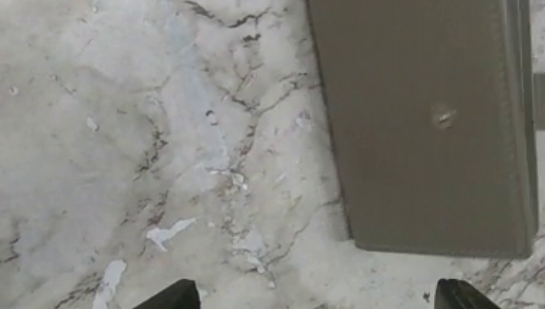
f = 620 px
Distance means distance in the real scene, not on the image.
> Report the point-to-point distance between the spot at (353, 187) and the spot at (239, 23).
Approx. 75 mm
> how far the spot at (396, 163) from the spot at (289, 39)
Approx. 61 mm
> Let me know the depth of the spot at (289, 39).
Approx. 238 mm
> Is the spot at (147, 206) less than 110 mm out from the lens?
No
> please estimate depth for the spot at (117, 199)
Approx. 212 mm
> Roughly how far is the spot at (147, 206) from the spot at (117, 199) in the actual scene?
Approx. 10 mm
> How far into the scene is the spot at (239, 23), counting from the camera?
Approx. 228 mm
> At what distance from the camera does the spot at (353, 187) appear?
Approx. 245 mm
